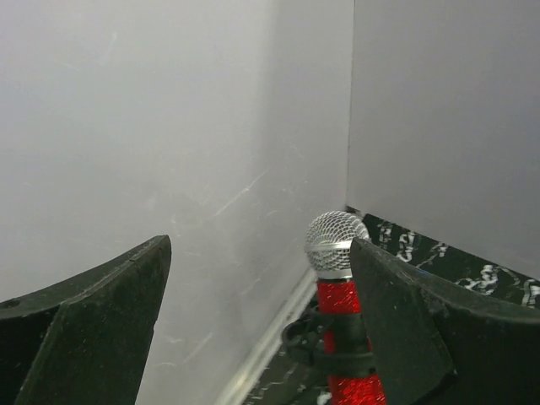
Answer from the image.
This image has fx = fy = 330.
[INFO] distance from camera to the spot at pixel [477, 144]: 53.8 centimetres
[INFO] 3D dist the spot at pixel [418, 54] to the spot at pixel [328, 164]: 23.5 centimetres
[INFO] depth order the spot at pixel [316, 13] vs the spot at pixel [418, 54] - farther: The spot at pixel [418, 54]
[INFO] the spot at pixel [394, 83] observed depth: 55.3 centimetres
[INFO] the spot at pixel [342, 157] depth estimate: 68.7 centimetres
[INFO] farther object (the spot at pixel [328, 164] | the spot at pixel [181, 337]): The spot at pixel [328, 164]
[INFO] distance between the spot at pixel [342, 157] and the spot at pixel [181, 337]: 46.0 centimetres
